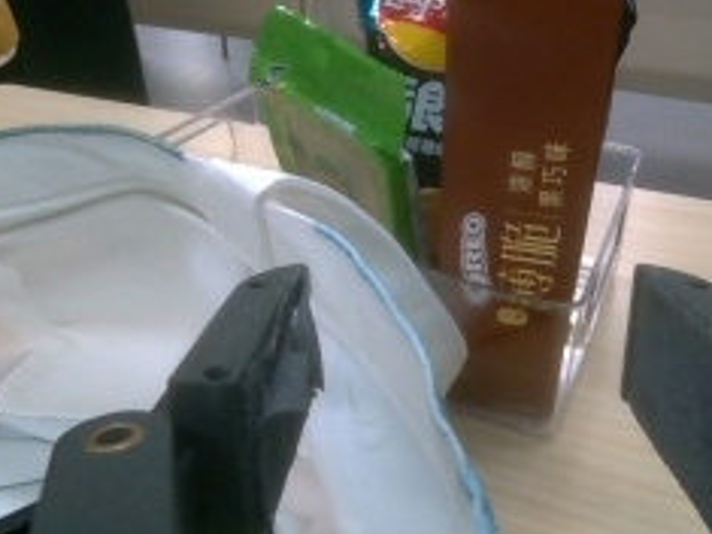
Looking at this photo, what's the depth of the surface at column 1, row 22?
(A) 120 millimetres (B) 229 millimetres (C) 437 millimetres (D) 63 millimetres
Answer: (B)
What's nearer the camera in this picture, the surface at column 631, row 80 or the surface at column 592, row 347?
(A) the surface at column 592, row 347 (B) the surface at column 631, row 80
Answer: (A)
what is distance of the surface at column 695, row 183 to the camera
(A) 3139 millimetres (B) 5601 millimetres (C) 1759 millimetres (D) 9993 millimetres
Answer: (C)
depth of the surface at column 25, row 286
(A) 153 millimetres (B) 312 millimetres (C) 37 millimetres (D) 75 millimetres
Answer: (B)
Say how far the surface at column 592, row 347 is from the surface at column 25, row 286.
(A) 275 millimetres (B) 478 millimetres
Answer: (A)
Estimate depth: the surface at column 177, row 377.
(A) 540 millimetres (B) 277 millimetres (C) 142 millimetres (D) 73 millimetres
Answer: (D)
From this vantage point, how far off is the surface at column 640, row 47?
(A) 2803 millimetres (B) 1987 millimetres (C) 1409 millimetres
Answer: (C)
